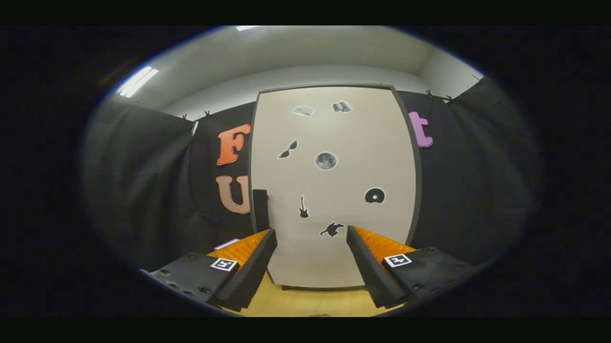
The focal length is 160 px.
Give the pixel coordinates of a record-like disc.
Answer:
(374, 196)

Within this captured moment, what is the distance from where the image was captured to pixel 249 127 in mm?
1063

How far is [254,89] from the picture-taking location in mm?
1761

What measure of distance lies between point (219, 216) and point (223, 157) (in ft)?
1.721

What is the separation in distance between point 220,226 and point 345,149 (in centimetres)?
117.4

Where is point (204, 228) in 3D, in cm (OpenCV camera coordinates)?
(-87.5, 49.3, 103.2)

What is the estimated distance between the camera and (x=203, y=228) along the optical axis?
1.030 meters

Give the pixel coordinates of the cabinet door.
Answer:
[334,191]

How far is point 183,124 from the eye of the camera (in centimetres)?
105.7

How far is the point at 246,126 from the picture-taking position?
1.070 m

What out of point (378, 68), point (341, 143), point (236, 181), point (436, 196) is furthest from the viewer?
point (378, 68)

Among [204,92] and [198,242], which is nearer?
[198,242]

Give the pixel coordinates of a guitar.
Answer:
(302, 209)

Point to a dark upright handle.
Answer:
(260, 209)

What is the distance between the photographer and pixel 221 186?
106.2 cm

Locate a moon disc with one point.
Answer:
(325, 161)

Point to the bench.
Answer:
[310,303]

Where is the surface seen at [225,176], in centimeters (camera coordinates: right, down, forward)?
(-63.3, -1.5, 106.3)

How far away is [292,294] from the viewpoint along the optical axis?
18.30 inches

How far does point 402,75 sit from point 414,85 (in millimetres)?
252

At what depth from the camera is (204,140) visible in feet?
3.746

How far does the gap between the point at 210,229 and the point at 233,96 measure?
79.03 inches
